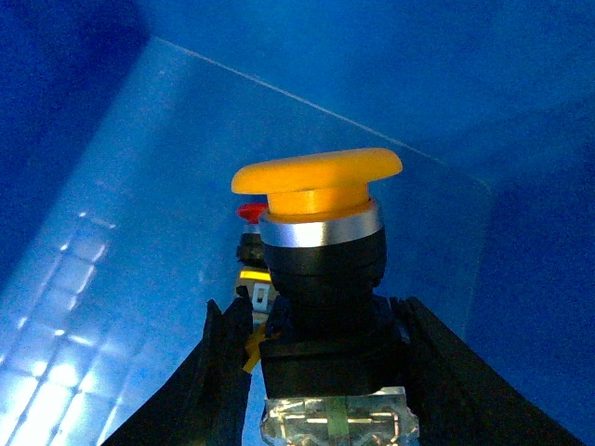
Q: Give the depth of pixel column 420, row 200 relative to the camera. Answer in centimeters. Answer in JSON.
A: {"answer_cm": 28.3}
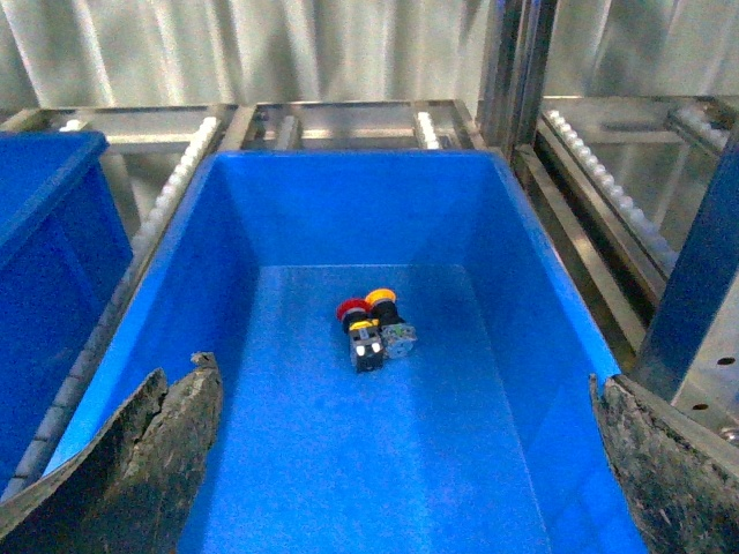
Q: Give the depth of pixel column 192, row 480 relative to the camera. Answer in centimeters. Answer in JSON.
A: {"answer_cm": 9.0}
